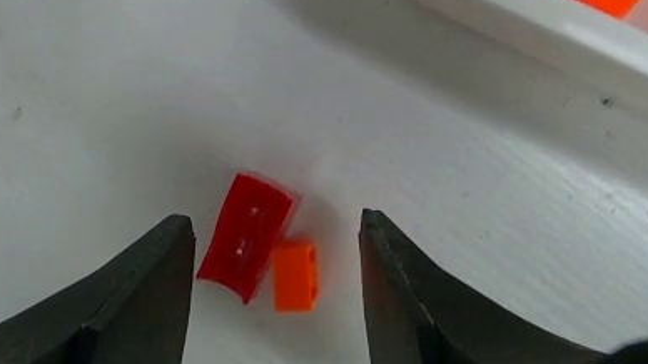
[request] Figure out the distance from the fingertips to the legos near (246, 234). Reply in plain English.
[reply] Straight-line range from the fingertips to the legos near (246, 234): 2 cm.
